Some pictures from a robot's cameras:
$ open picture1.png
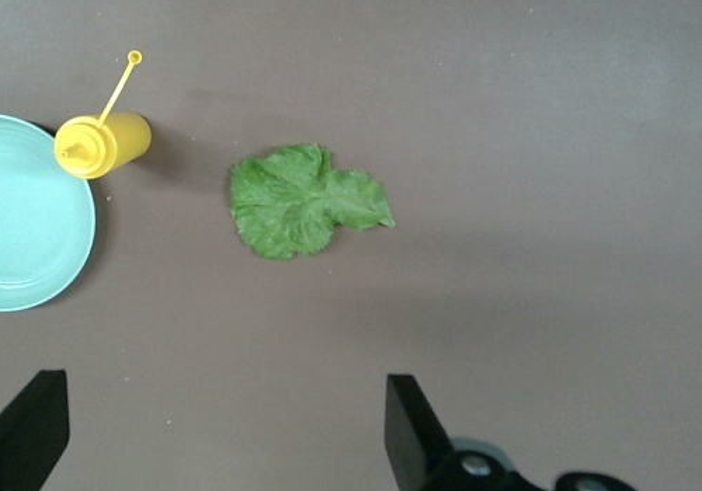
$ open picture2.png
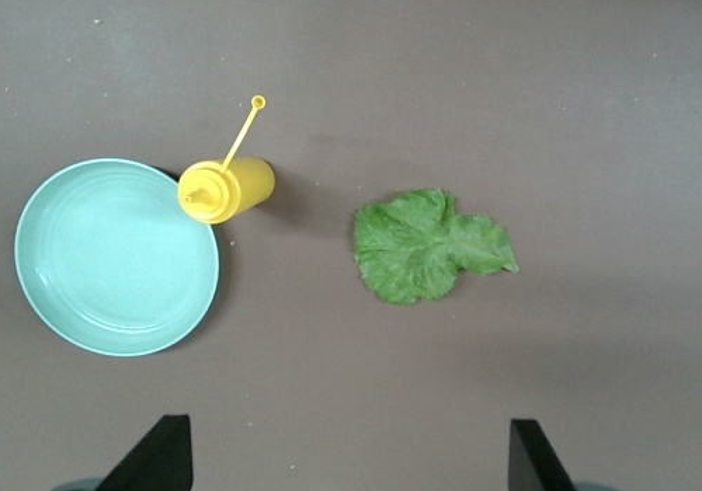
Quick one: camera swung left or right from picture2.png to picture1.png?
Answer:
Right
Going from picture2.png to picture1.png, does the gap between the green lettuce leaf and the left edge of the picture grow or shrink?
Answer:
Shrink
